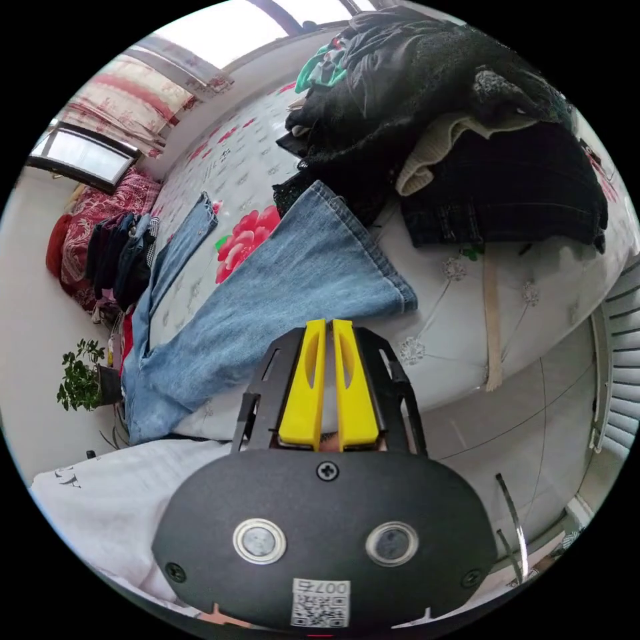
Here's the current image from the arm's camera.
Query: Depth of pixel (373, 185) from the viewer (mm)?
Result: 197 mm
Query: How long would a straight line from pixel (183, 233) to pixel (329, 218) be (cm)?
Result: 58.9 cm
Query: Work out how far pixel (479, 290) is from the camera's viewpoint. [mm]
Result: 182 mm
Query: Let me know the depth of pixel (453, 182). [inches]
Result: 5.8 in
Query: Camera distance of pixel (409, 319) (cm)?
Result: 21.2 cm
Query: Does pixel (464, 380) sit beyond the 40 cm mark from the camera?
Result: No
